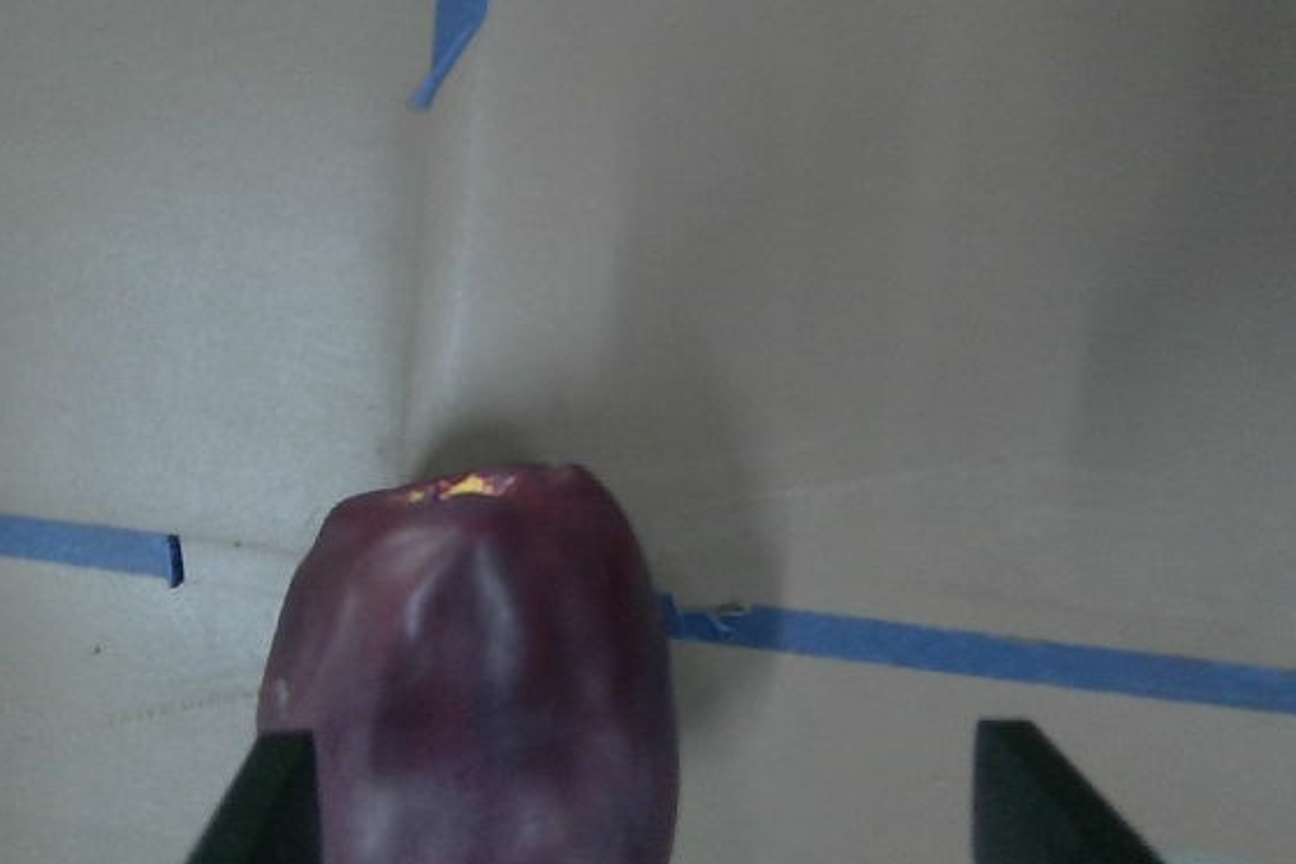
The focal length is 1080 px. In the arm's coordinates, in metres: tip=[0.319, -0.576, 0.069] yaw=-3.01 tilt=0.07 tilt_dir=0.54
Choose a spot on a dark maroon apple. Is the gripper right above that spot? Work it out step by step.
Dark maroon apple: at (469, 652)
Going straight down, the gripper lands at: (637, 653)
Error right in the picture ~ -0.029 m
Error up in the picture ~ 0.005 m
Picture right, in the arm's axes = (cos(yaw), sin(yaw)) = (cos(-3.01), sin(-3.01)) = (-0.991, -0.131)
Picture up, in the arm's axes = (-sin(yaw), cos(yaw)) = (0.131, -0.991)
Move = error right * picture right + error up * picture up = -0.029 * (-0.991, -0.131) + 0.005 * (0.131, -0.991) = (0.029, -0.001) m
Goal = tip + move = (0.319, -0.576) + (0.029, -0.001) = (0.348, -0.577) m
Distance to move = sqrt(0.029**2 + (-0.001)**2) = 0.029 m
Lined up (within 0.02 m)? 0.029 >= 0.02, so no
